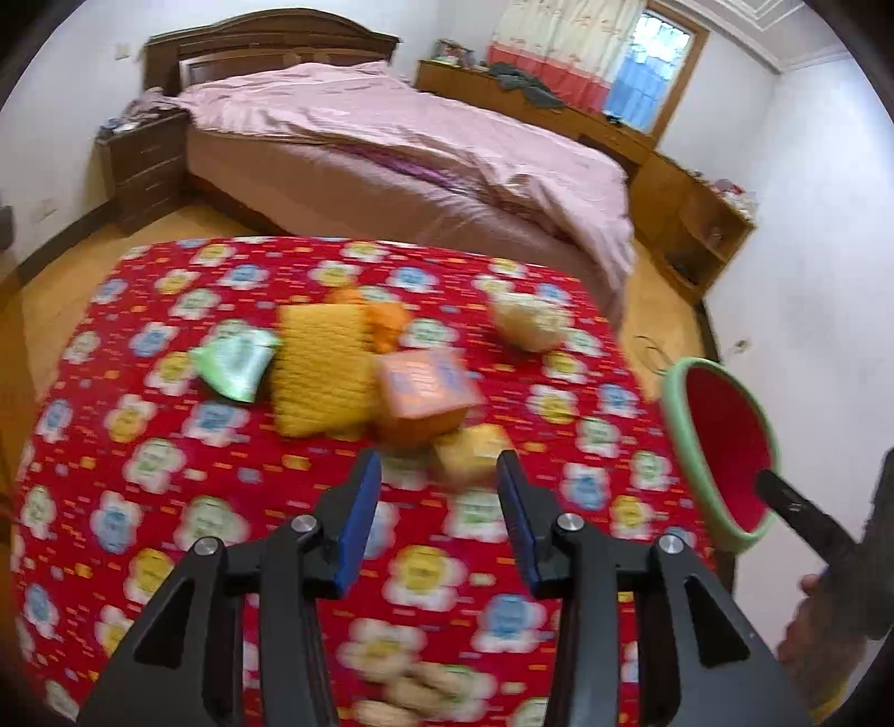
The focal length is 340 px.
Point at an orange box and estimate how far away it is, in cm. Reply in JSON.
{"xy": [429, 392], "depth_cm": 18.6}
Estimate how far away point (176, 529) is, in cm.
13.4
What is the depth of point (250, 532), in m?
0.15
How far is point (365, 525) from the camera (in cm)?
8.6
